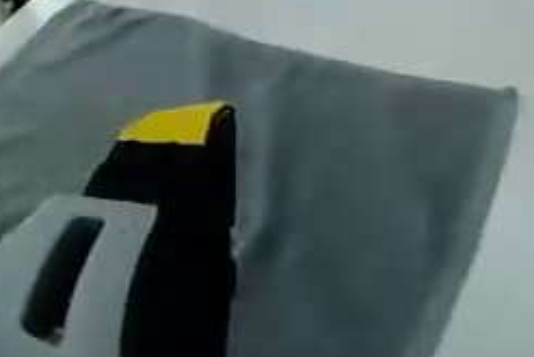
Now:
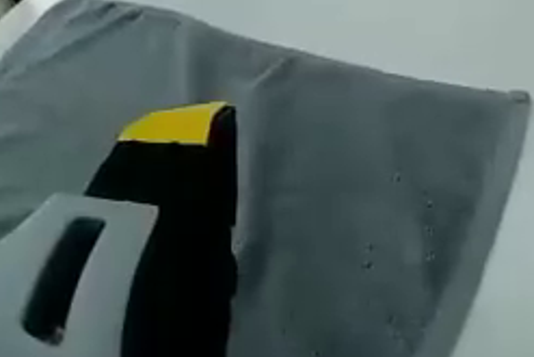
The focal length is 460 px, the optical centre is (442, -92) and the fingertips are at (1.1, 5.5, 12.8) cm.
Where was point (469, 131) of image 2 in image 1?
[463, 125]
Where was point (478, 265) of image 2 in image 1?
[472, 245]
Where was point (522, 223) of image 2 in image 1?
[511, 214]
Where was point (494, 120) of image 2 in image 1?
[485, 114]
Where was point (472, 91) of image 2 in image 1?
[467, 88]
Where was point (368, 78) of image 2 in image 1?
[371, 78]
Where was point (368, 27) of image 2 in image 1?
[370, 31]
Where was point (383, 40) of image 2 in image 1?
[385, 42]
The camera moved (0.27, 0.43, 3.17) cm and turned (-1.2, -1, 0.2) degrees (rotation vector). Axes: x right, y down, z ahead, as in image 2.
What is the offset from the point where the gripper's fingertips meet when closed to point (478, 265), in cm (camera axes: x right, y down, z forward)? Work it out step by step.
In image 1: (472, 245)
Lens distortion: too large to triangulate
Estimated depth ≈ 15.9 cm
Right of the camera ≈ 1.6 cm
Down from the camera ≈ 15.9 cm
Offset = (right, down, depth) - fingertips = (1.6, 15.9, 15.9) - (1.1, 5.5, 12.8) = (0.5, 10.4, 3.1) cm
Between the fingers? no
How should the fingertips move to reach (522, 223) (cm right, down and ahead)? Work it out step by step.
In image 1: (511, 214)
Lens distortion: too large to triangulate
Estimated depth ≈ 17.4 cm
Right of the camera ≈ 3.7 cm
Down from the camera ≈ 14.6 cm
Offset = (right, down, depth) - fingertips = (3.7, 14.6, 17.4) - (1.1, 5.5, 12.8) = (2.6, 9.1, 4.6) cm
Between the fingers? no
